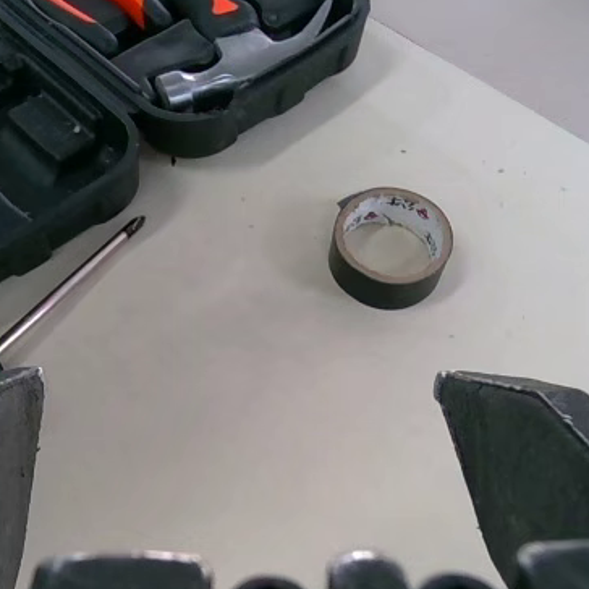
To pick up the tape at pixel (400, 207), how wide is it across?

4.5 centimeters

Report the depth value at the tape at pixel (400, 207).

26.3 centimeters

